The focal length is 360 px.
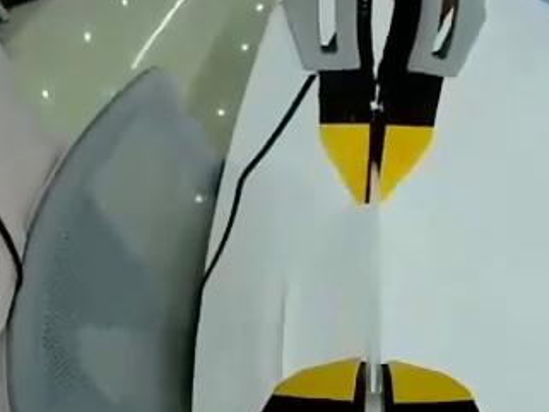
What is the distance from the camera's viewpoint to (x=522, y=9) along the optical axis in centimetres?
93.5

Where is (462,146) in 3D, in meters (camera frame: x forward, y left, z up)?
(0.520, -0.301, 0.097)

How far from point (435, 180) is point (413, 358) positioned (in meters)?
0.258

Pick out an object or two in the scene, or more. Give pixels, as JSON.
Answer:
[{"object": "grey mesh chair", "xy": [105, 313]}, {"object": "black cable", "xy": [245, 175]}]

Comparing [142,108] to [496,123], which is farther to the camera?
[496,123]

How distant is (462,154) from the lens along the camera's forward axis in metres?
0.509

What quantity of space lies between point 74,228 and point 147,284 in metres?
0.104

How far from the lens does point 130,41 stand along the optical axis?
85.15 inches

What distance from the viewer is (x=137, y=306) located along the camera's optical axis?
0.331 meters

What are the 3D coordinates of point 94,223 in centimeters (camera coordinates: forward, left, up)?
(30.2, 16.7, -1.7)

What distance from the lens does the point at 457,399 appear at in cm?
7.4

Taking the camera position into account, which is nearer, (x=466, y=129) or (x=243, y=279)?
(x=243, y=279)

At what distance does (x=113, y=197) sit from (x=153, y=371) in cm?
16.9

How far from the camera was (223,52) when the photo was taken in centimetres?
217.3

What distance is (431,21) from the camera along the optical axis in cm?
11.4

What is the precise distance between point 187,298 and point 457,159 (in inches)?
17.11

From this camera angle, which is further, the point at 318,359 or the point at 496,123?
the point at 496,123

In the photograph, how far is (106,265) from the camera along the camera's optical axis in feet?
1.012
